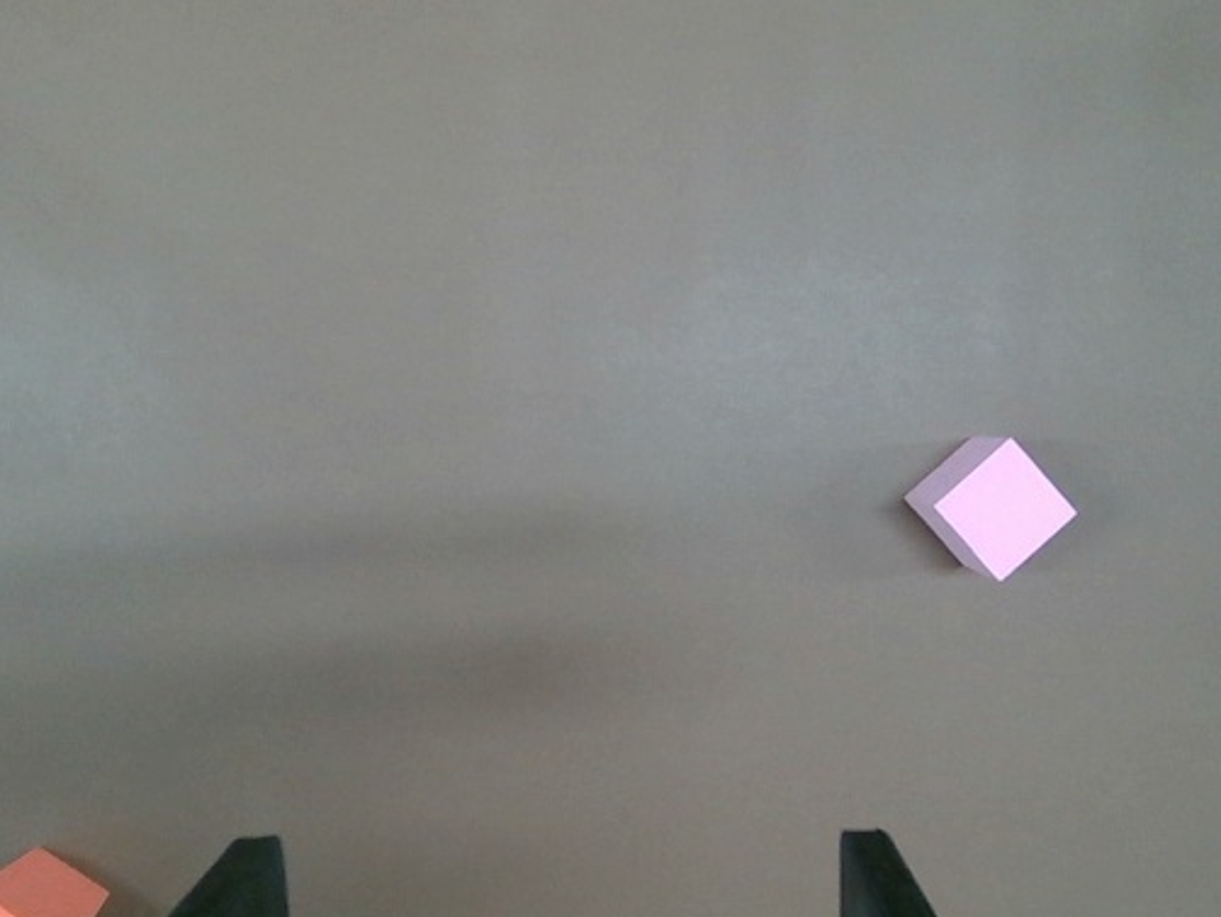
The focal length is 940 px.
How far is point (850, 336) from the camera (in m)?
0.59
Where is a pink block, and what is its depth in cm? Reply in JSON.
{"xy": [988, 499], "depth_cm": 53.5}
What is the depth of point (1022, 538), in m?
0.54
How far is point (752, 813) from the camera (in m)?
0.62
